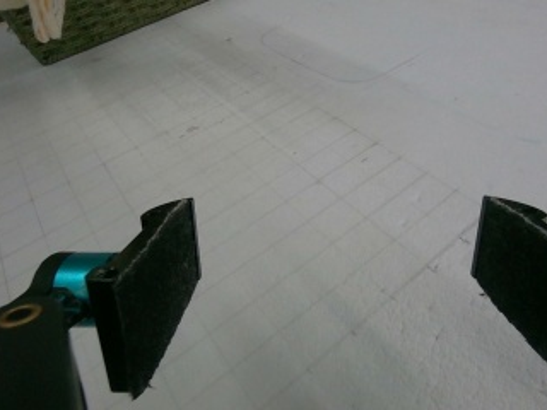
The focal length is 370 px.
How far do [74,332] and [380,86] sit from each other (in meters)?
0.244

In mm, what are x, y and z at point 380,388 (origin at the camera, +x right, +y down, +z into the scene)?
(40, 69, 136)

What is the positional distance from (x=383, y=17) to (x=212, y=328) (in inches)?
12.72

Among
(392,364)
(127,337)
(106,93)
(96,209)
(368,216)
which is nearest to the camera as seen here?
(127,337)

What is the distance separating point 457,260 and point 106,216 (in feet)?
0.635

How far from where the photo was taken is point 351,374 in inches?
5.57

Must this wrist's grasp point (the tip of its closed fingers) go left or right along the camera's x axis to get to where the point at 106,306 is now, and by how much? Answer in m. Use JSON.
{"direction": "left", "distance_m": 0.045}

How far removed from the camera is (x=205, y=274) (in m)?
0.185

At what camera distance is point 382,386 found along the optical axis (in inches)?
5.37

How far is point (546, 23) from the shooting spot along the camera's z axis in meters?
0.293

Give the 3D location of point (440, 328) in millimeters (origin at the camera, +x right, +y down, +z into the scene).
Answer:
(68, 51, 147)

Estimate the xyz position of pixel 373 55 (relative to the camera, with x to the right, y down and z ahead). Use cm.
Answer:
(8.3, -12.4, 30.1)

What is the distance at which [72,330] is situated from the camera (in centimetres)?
17.6

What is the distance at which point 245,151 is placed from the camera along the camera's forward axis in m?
0.244

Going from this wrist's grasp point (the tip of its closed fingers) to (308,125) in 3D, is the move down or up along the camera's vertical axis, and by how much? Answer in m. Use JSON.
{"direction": "up", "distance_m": 0.063}

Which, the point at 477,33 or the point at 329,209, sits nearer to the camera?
the point at 329,209

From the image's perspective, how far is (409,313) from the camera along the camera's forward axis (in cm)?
15.4

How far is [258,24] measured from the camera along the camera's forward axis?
1.254ft

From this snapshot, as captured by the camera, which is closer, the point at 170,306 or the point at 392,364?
the point at 170,306

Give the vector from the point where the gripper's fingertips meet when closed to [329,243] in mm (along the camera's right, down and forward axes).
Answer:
(12, 11, 74)

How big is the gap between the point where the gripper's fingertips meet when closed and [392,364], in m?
0.068

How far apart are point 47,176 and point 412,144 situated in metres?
0.244

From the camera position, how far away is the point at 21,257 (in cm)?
21.4

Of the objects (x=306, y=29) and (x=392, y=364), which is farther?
(x=306, y=29)

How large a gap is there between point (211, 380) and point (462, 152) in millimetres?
180

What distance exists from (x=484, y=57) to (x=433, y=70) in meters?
0.043

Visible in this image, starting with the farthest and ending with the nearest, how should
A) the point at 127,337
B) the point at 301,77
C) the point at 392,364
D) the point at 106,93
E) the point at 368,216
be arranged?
the point at 106,93 → the point at 301,77 → the point at 368,216 → the point at 392,364 → the point at 127,337
